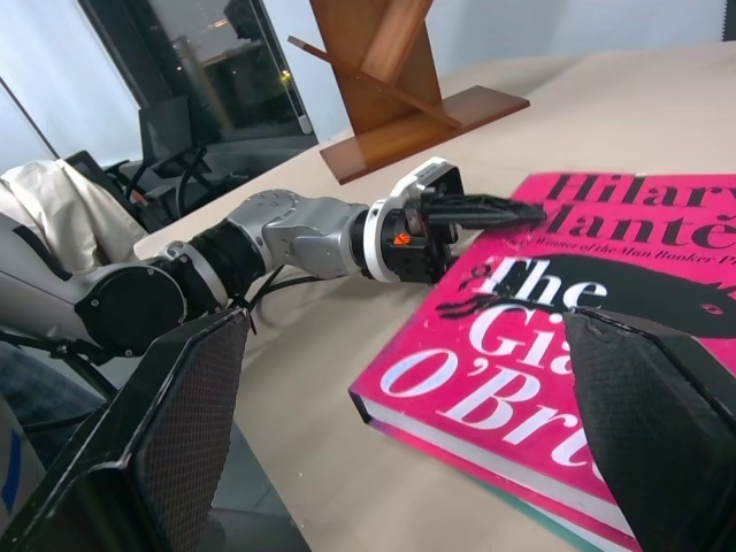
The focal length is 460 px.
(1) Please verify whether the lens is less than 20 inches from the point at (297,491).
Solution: Yes
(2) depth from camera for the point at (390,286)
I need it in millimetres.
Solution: 393
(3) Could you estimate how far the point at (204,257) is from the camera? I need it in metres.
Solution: 0.346
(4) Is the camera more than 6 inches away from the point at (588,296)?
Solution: Yes
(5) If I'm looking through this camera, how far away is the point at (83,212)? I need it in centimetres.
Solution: 141.9
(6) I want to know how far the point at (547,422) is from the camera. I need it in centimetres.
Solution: 18.2
